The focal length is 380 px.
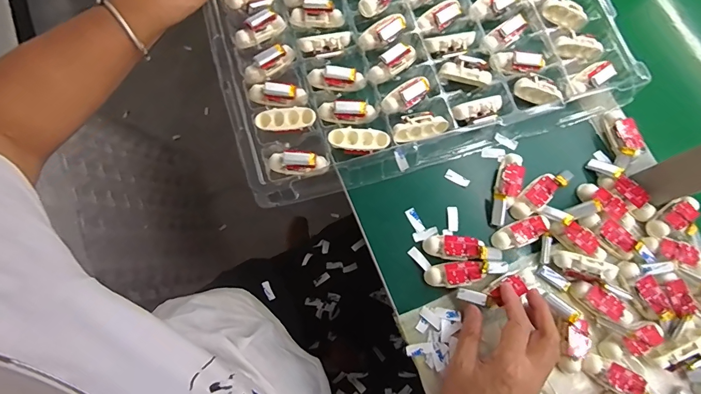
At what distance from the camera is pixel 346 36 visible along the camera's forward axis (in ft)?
1.48

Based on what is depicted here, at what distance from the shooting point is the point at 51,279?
0.839ft

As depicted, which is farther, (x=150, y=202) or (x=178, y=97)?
(x=178, y=97)

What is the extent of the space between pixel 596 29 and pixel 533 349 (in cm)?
37.7

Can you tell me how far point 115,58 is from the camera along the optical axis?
1.137ft

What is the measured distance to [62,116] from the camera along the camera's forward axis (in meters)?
0.34

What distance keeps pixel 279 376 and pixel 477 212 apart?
296 millimetres

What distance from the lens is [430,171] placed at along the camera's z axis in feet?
1.42

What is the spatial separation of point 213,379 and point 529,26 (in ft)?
1.66

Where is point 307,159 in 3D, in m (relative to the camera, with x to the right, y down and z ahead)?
(-0.046, -0.041, 0.413)

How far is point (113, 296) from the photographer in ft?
0.95

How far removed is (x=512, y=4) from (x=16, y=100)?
0.51 m

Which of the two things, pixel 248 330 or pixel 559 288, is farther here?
pixel 248 330

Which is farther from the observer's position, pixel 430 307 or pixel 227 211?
pixel 227 211

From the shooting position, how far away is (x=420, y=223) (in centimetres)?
42.3

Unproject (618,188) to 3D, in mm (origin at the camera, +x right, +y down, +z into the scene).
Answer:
(290, -9, 414)

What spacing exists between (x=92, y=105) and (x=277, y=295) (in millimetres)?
329

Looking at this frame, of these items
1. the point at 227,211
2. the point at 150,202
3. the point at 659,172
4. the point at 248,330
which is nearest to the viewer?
the point at 659,172

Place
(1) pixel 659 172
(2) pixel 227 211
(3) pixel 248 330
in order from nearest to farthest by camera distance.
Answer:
(1) pixel 659 172, (3) pixel 248 330, (2) pixel 227 211

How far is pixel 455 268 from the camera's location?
15.52 inches

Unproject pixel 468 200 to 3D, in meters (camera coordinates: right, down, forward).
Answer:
(0.132, 0.004, 0.430)

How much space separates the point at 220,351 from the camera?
42.1 cm

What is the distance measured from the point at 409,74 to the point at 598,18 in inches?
9.16
